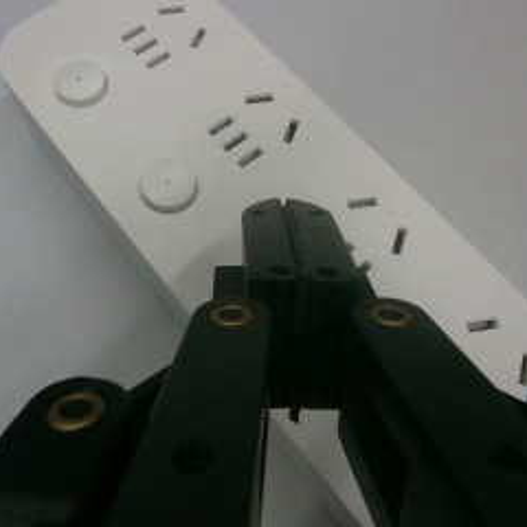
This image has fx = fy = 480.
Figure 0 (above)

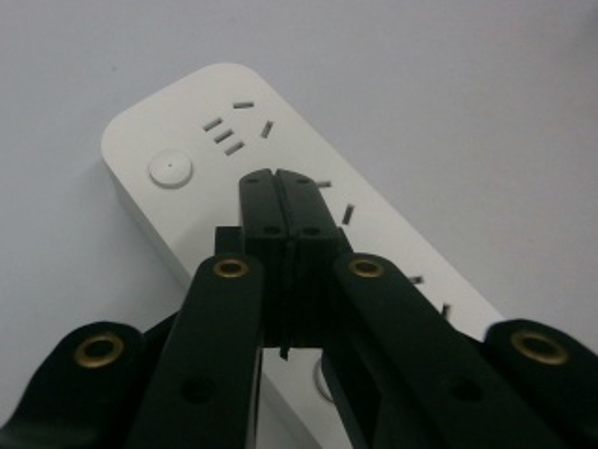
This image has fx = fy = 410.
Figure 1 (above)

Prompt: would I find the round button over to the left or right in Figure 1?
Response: left

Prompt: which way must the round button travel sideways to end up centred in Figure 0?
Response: right

